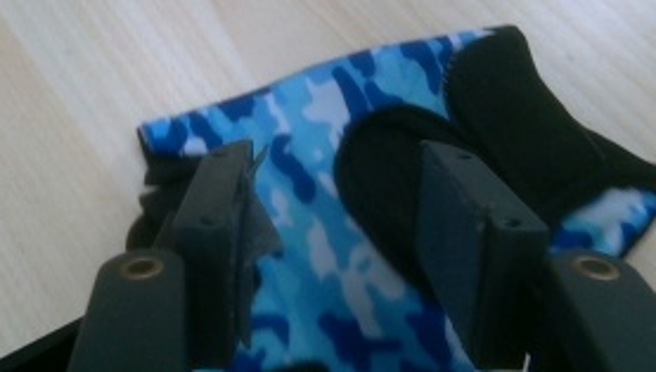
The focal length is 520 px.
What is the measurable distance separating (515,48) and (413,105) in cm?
3.4

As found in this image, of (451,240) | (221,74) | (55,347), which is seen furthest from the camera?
(221,74)

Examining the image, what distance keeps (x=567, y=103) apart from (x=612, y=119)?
14mm

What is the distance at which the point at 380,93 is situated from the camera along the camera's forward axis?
13.4cm

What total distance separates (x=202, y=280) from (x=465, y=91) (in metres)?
0.089

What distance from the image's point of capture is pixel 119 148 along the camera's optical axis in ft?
0.430

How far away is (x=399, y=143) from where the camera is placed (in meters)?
0.127

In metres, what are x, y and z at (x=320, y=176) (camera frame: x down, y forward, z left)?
(-0.002, 0.124, 0.002)

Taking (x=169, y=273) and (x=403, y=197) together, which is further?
(x=403, y=197)

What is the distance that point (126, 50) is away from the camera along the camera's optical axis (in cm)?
14.1

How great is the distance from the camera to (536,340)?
0.074 meters

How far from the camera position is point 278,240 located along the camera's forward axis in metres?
0.118

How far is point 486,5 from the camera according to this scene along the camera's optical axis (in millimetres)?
166

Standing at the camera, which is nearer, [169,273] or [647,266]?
[169,273]

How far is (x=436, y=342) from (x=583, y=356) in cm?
5.4

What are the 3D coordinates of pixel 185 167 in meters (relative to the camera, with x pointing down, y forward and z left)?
(-0.004, 0.116, 0.033)

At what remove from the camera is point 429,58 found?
13.8cm
